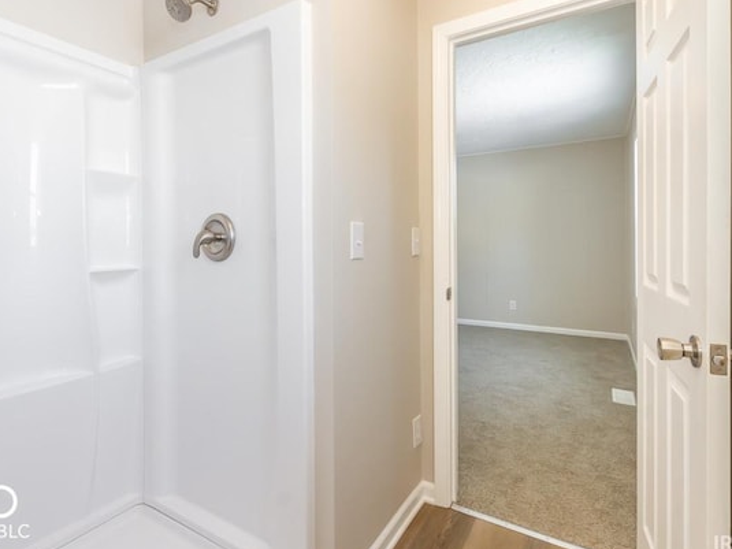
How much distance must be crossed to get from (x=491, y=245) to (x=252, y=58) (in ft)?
16.1

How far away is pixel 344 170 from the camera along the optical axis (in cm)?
123

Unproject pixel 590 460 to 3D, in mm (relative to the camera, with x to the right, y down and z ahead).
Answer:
(1193, 994, 2160)

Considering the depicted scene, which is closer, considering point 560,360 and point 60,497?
point 60,497

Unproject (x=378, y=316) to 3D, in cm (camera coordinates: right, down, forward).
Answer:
(4, 16, 143)

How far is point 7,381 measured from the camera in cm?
127

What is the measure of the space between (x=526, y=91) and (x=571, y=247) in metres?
2.57

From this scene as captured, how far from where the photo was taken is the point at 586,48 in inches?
105

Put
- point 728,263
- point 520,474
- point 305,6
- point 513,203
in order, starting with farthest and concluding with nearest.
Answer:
point 513,203 > point 520,474 > point 305,6 > point 728,263

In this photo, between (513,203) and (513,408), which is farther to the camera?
(513,203)

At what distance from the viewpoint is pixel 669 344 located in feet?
2.75

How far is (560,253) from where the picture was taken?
529 centimetres

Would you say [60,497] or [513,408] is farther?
[513,408]

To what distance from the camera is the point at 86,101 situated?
145 cm

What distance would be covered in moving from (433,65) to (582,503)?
6.66ft

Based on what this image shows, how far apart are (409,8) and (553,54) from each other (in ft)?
5.28

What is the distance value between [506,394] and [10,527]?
2952 millimetres

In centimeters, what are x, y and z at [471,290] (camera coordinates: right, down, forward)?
(158, 24, 596)

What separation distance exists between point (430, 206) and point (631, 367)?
10.9 feet

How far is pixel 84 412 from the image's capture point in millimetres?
1452

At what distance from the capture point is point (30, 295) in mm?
1325

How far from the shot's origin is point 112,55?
1516 mm

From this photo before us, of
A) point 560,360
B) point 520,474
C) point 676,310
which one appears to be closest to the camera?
point 676,310
